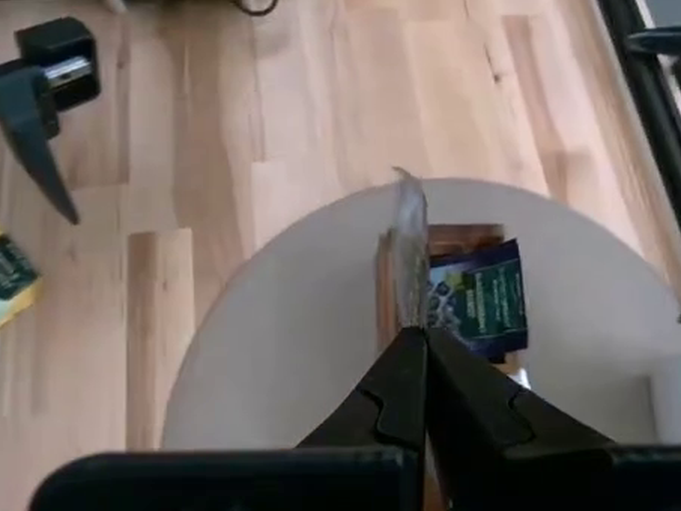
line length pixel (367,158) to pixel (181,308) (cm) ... 17.1
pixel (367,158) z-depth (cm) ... 37.3
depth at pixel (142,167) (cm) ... 37.4
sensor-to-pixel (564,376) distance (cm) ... 31.5
